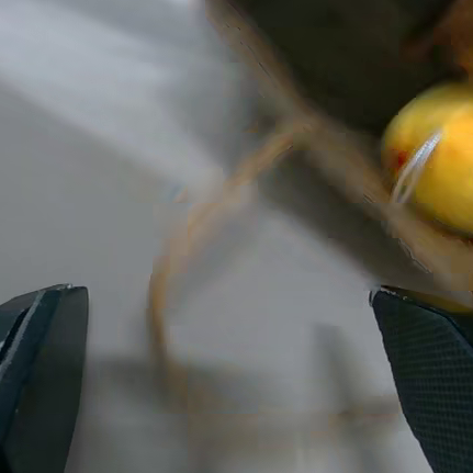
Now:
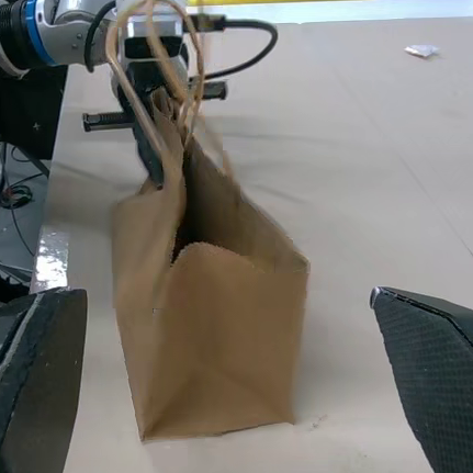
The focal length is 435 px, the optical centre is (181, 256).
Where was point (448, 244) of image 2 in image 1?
out of view
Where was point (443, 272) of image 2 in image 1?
out of view
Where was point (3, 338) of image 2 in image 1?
on the gripper
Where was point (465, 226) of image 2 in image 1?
out of view
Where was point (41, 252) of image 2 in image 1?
out of view
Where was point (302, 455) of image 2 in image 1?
out of view
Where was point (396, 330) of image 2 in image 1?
on the gripper
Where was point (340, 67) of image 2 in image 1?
out of view
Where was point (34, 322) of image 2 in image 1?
on the gripper
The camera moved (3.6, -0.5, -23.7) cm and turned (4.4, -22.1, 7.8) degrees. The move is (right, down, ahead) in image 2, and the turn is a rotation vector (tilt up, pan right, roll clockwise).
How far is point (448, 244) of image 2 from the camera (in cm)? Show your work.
Same point in image 1: out of view, so can't triangulate
Depth ≈ 36.8 cm
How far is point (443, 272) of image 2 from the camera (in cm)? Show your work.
Same point in image 1: out of view, so can't triangulate
Depth ≈ 34.6 cm
